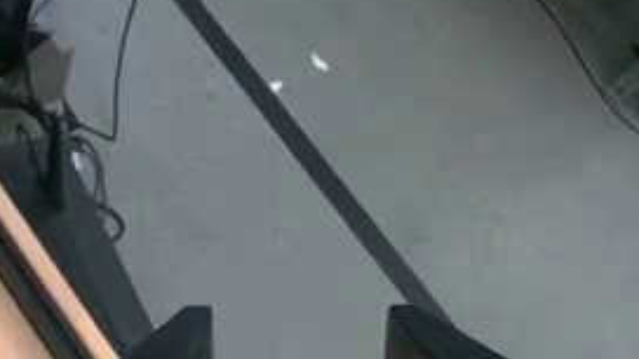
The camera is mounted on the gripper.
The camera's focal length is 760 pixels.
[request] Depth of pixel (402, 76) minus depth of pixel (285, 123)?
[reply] by 1.0 ft
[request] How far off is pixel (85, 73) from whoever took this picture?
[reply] That's 5.6 ft.
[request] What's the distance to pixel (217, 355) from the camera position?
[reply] Estimated at 5.1 ft.
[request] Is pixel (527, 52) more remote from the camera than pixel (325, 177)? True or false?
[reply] true
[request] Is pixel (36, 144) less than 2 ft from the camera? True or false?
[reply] false
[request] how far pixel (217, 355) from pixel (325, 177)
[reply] I'd say 1.9 ft.
